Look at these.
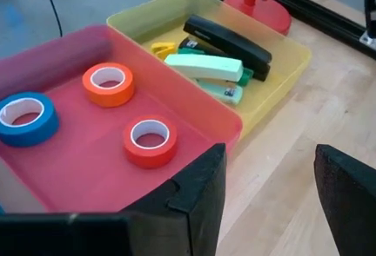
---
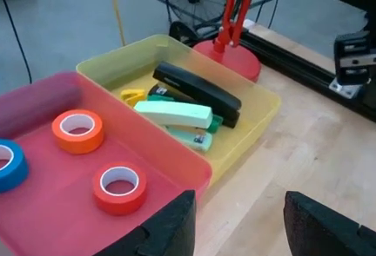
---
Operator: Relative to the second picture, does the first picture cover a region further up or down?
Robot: down
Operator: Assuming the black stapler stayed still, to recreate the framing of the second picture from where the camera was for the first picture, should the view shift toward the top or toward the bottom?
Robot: toward the top
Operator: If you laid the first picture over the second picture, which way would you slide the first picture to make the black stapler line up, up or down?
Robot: down
